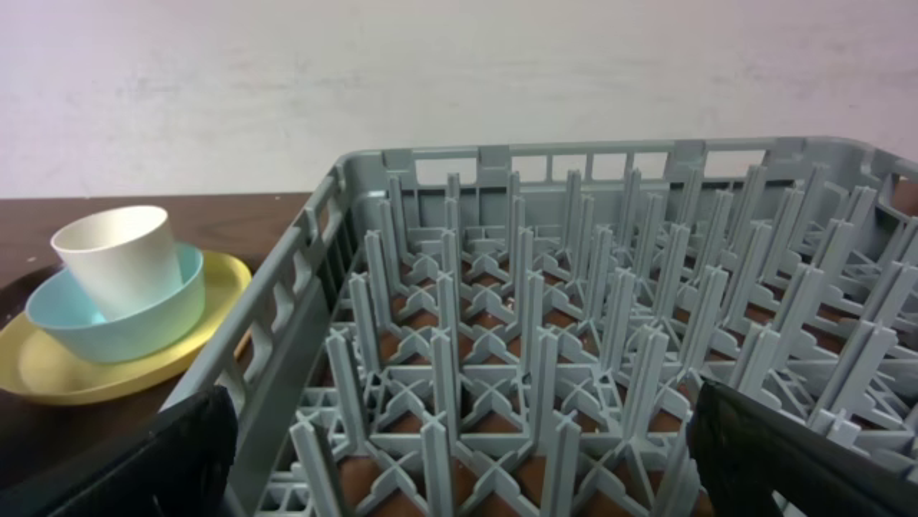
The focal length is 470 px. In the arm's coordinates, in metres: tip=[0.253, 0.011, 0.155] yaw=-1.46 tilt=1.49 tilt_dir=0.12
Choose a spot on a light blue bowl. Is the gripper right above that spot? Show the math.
Light blue bowl: at (119, 339)
Going straight down, the gripper lands: below the picture
Error right in the picture ≈ -0.251 m
Error up in the picture ≈ 0.192 m
Picture right, in the arm's axes = (cos(yaw), sin(yaw)) = (cos(-1.46), sin(-1.46)) = (0.111, -0.994)
Picture up, in the arm's axes = (-sin(yaw), cos(yaw)) = (0.994, 0.111)
Move = error right · picture right + error up · picture up = -0.251 · (0.111, -0.994) + 0.192 · (0.994, 0.111) = (0.163, 0.271) m
Goal = tip + move = (0.253, 0.011) + (0.163, 0.271) = (0.416, 0.282) m
Distance to move = √(0.163² + 0.271²) = 0.316 m
Lined up (within 0.02 m)? 0.316 ≥ 0.02, so no
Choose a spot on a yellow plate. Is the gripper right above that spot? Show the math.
Yellow plate: at (46, 374)
Going straight down, the gripper lands: below the picture
Error right in the picture ≈ -0.311 m
Error up in the picture ≈ 0.183 m
Picture right, in the arm's axes = (cos(yaw), sin(yaw)) = (cos(-1.46), sin(-1.46)) = (0.111, -0.994)
Picture up, in the arm's axes = (-sin(yaw), cos(yaw)) = (0.994, 0.111)
Move = error right · picture right + error up · picture up = -0.311 · (0.111, -0.994) + 0.183 · (0.994, 0.111) = (0.147, 0.329) m
Goal = tip + move = (0.253, 0.011) + (0.147, 0.329) = (0.400, 0.340) m
Distance to move = √(0.147² + 0.329²) = 0.360 m
Lined up (within 0.02 m)? 0.360 ≥ 0.02, so no
